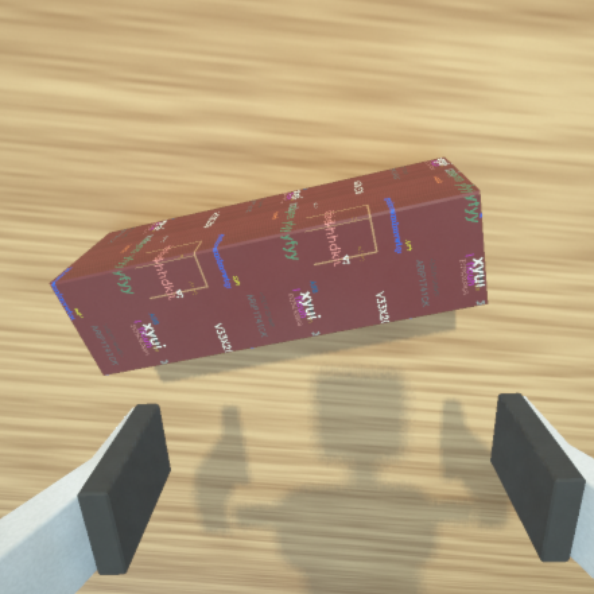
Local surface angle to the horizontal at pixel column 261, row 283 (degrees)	0 degrees
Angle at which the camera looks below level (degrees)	60 degrees
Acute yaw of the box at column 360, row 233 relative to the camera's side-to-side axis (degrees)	15 degrees
